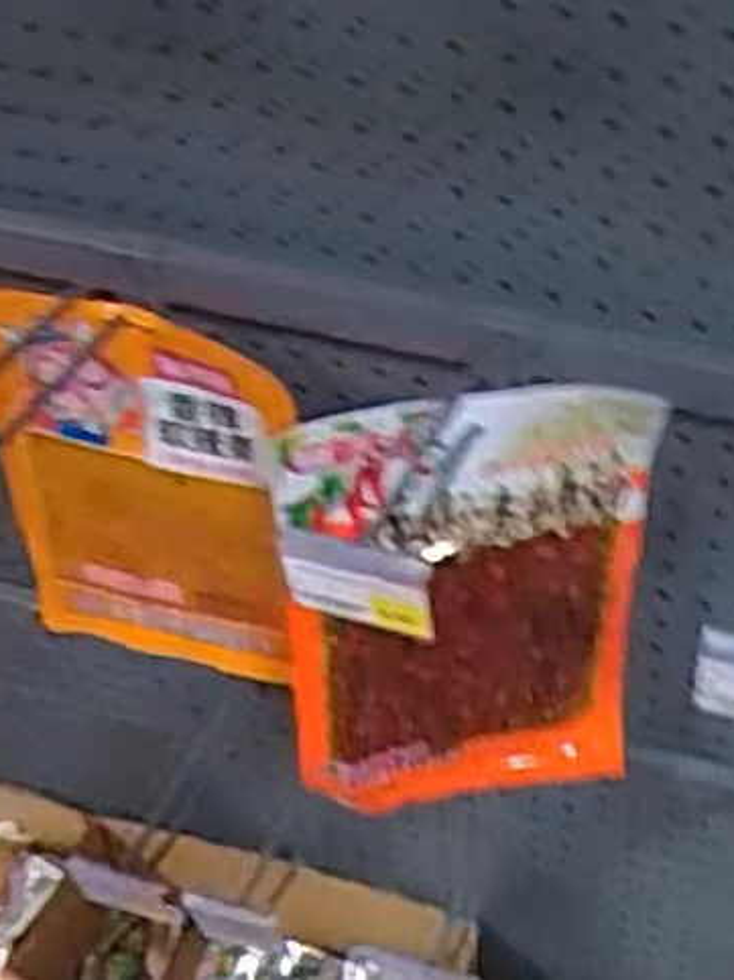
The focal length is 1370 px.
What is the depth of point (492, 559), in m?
0.72
